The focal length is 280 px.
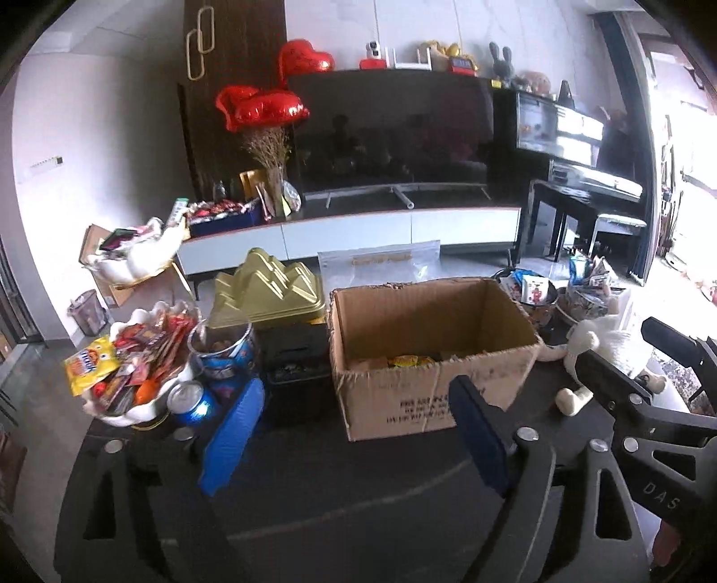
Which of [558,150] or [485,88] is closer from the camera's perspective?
[485,88]

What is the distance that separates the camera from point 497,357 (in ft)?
0.84

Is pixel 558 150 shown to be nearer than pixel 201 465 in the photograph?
No

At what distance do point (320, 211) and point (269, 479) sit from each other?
1296 millimetres

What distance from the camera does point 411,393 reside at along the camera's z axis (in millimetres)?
280

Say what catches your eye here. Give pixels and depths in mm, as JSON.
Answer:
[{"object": "white bowl", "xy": [134, 411], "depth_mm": 259}]

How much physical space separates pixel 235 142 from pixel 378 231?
1021mm

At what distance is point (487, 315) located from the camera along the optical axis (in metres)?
0.39

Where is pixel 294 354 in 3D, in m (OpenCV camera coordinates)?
(-0.085, 0.070, 0.380)

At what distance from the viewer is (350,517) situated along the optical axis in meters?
0.26

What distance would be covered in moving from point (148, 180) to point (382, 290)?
3048mm

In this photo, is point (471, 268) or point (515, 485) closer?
point (515, 485)

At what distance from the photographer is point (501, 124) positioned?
4.106ft

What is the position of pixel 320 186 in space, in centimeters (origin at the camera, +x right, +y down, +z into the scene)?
(-20.1, -68.0, 147.9)

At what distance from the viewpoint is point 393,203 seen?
4.519 ft

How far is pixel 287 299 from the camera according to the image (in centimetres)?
43.2

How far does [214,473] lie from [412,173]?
5.479 ft

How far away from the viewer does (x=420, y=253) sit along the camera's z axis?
44.3 cm
